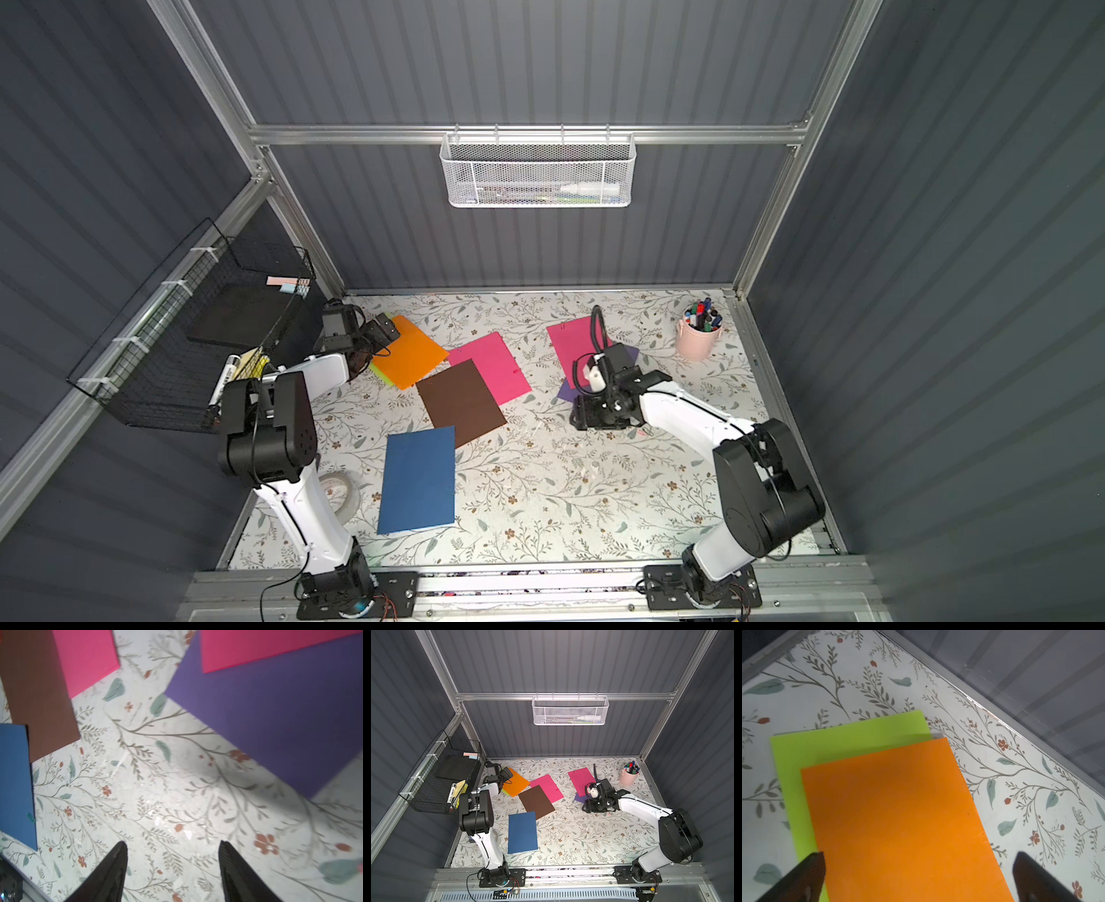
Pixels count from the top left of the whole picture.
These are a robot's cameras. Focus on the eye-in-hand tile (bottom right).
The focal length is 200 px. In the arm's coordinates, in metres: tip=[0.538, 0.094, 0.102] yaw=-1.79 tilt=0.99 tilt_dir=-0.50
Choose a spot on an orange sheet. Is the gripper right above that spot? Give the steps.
Orange sheet: pixel (904, 834)
Where the gripper would land: (879, 859)
Offset right in the image ≈ 0.021 m
Offset up in the image ≈ 0.019 m
Image right, in the arm's axes = (cos(yaw), sin(yaw)) = (cos(-1.79), sin(-1.79)) = (-0.217, -0.976)
Image up, in the arm's axes = (-sin(yaw), cos(yaw)) = (0.976, -0.217)
Move = offset right × image right + offset up × image up = 0.021 × (-0.217, -0.976) + 0.019 × (0.976, -0.217) = (0.014, -0.025) m
Target = tip + move = (0.538, 0.094) + (0.014, -0.025) = (0.552, 0.069) m
Length of the move = √(0.014² + (-0.025)²) = 0.029 m
Lined up (within 0.02 m)? 0.029 ≥ 0.02, so no
